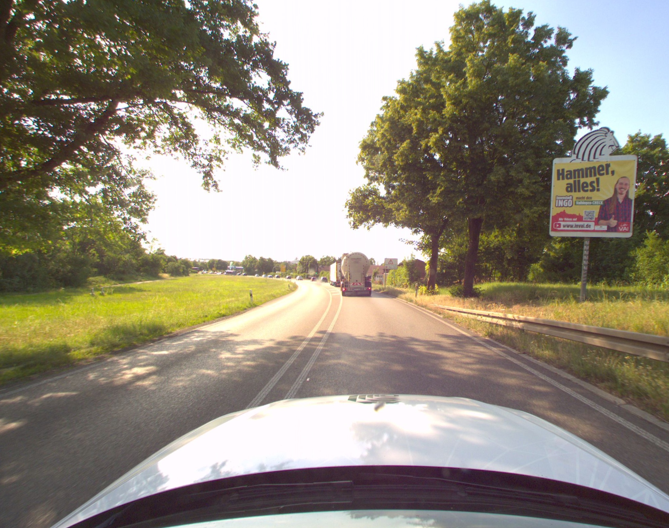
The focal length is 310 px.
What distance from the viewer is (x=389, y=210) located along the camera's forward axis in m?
17.6

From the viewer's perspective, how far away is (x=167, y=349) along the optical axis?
292 inches

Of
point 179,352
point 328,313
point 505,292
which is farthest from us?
point 505,292

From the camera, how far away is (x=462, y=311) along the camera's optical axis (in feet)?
36.1

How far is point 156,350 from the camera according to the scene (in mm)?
7500

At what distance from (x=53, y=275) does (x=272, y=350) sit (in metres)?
52.5

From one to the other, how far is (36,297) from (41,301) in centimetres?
480

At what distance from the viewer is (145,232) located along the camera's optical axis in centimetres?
1308

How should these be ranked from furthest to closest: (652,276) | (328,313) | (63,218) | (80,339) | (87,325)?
1. (652,276)
2. (328,313)
3. (87,325)
4. (63,218)
5. (80,339)

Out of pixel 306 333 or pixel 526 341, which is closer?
pixel 526 341

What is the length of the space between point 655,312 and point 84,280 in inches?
2525

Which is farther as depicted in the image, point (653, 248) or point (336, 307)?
point (653, 248)

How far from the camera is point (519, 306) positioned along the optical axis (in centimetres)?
1074

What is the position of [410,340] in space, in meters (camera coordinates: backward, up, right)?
(-7.29, -1.83, 1.87)

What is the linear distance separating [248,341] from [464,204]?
10.6m

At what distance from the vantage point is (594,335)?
15.0 feet

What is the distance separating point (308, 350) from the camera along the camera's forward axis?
6.73 m

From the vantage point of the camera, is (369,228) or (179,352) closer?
(179,352)

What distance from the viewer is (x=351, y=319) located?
11507mm

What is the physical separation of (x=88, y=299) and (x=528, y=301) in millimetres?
36712

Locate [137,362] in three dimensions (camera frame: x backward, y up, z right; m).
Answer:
(-6.36, -1.87, -3.69)

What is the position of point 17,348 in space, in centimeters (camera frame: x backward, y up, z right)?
(-780, -189, -702)

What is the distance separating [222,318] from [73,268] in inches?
1921
